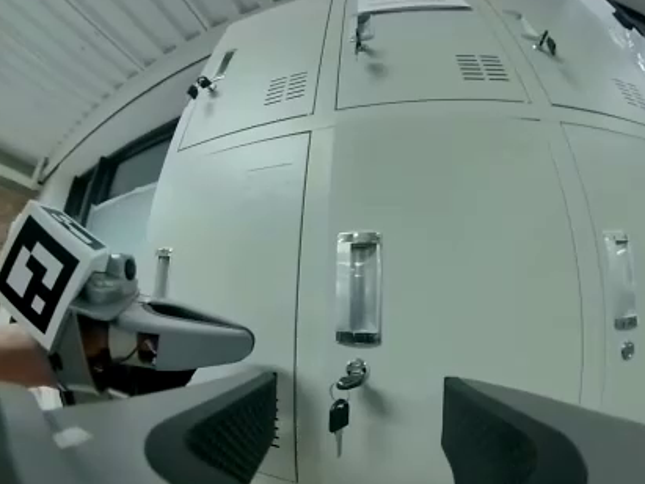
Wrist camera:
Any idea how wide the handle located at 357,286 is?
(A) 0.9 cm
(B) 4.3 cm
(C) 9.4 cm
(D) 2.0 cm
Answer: B
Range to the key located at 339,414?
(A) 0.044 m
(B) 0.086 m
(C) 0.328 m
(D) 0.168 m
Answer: D
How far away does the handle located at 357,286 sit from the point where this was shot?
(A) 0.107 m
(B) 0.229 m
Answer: B
